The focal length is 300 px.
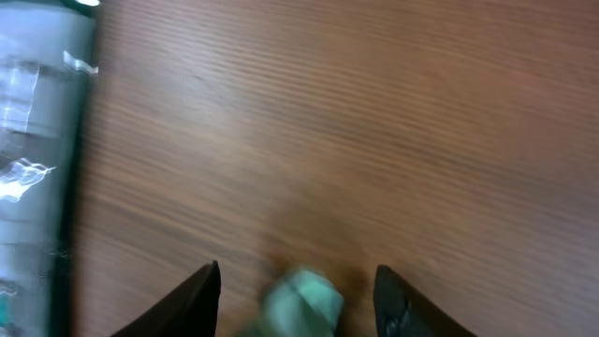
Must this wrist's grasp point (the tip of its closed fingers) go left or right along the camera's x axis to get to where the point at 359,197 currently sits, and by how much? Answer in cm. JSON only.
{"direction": "right", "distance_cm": 2.2}

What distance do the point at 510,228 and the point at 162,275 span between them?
127 millimetres

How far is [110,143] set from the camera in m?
0.13

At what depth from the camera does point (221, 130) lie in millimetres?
116

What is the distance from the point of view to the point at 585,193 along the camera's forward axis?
9.1cm

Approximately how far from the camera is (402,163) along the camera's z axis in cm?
10.2

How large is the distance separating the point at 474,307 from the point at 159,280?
0.12 m

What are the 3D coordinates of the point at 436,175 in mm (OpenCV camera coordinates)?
(46, 3, 100)

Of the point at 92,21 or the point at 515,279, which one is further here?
the point at 92,21

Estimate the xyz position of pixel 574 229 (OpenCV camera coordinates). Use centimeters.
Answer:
(8.5, 1.9, 9.2)

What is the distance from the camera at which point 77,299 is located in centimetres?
13.0

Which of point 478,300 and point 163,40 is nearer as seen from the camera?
point 478,300

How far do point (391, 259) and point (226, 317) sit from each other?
66mm

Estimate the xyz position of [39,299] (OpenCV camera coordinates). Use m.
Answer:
(-0.105, 0.054, 0.123)

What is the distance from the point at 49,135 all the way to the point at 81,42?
4.1 cm

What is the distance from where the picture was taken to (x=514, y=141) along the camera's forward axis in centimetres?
9.5

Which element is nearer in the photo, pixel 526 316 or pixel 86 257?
pixel 526 316

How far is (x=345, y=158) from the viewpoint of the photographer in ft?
0.35

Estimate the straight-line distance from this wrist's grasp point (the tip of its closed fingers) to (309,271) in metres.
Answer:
0.01

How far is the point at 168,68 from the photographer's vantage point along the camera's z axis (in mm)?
120

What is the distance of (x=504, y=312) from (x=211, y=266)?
0.09 meters

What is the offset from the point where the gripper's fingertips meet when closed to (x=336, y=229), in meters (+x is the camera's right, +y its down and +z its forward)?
(0.014, -0.013, 0.012)

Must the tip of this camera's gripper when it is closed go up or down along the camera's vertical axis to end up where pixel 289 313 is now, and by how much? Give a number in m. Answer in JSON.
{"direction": "down", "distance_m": 0.018}

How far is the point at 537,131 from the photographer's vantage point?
3.70 inches
